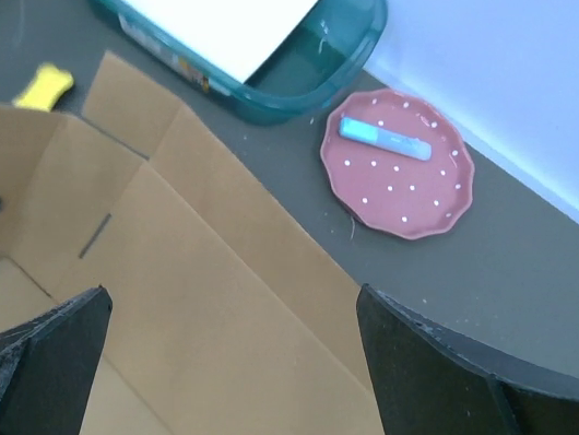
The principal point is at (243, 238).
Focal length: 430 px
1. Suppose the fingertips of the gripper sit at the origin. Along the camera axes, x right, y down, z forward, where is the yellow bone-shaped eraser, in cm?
(-20.4, -18.8, 30.8)
